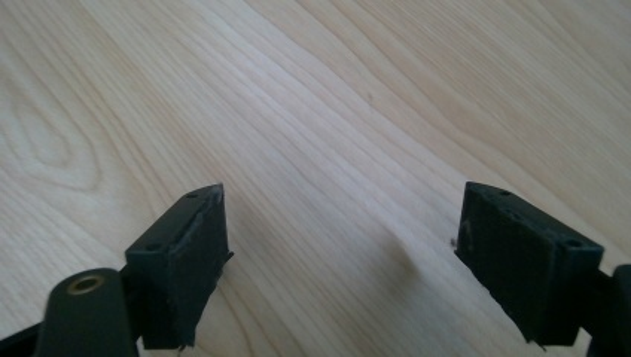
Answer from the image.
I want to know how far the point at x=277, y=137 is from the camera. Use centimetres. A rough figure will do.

about 13 cm

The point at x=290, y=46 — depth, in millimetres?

about 147 mm

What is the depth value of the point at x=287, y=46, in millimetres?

about 146 mm

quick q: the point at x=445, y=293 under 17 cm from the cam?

yes

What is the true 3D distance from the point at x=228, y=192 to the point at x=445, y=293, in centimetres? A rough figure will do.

about 9 cm

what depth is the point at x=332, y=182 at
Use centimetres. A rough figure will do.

about 13 cm

